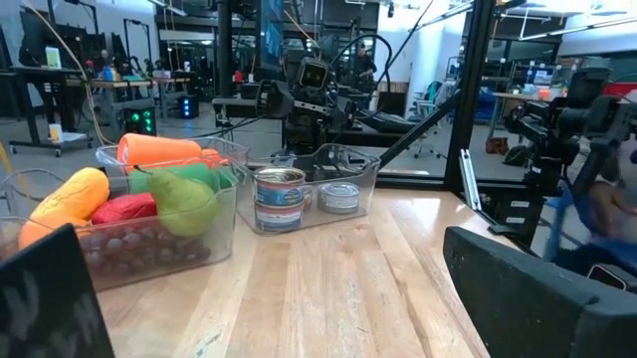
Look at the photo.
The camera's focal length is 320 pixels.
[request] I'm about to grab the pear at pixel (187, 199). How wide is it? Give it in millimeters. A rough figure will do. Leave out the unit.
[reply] 69
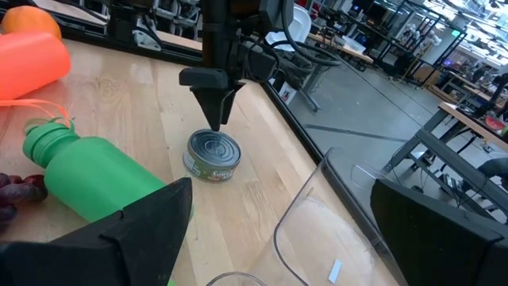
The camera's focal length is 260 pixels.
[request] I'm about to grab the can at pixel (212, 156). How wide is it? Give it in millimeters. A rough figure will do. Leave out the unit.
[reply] 77
